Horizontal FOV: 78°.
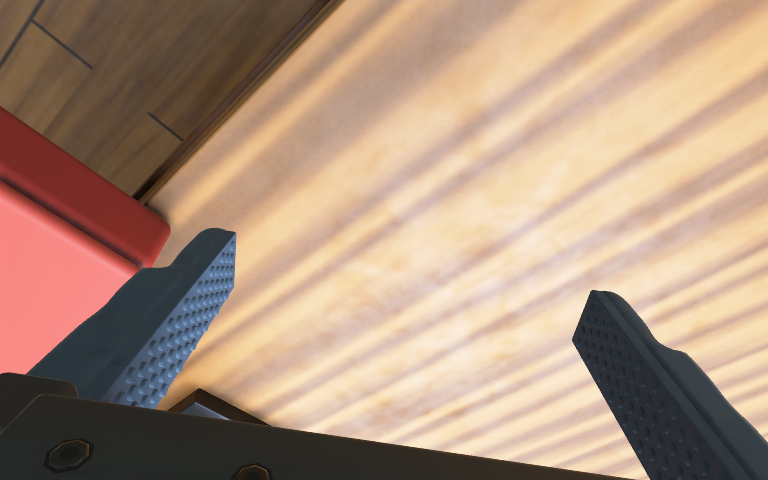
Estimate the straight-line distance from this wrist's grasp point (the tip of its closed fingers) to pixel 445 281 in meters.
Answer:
0.217

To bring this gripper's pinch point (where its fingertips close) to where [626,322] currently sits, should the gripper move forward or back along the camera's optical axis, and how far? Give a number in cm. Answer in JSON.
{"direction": "back", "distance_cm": 1.9}

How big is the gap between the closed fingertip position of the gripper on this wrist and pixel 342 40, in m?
0.166

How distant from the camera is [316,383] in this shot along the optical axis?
43.5 centimetres

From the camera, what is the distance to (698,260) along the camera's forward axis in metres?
0.360

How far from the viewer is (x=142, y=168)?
114.5 centimetres

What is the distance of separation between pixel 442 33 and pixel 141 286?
0.692 feet

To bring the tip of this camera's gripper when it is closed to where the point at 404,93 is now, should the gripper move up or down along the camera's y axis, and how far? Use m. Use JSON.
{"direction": "up", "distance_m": 0.100}

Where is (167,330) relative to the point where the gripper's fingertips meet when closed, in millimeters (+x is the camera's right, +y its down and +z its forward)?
(-55, 4, -49)

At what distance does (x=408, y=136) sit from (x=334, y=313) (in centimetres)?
16.1

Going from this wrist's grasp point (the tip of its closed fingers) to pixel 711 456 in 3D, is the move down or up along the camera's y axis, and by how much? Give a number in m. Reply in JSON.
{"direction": "down", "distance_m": 0.027}

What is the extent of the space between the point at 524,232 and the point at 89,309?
286mm

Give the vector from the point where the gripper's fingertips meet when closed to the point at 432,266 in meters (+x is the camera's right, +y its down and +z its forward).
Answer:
(0.028, 0.005, 0.204)

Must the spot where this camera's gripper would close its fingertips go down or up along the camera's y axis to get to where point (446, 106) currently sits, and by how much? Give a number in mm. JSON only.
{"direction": "up", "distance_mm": 94}

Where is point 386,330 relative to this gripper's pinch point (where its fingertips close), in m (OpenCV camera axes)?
(-0.006, 0.060, 0.244)

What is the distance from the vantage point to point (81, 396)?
0.078 m

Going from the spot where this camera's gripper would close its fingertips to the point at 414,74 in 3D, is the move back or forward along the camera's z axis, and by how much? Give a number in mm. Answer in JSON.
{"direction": "forward", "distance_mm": 118}

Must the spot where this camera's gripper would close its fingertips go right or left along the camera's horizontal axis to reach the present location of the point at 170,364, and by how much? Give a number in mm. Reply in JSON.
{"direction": "left", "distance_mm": 57}

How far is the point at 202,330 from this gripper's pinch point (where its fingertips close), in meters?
0.063

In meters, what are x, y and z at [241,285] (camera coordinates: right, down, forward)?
(-0.108, 0.034, 0.361)
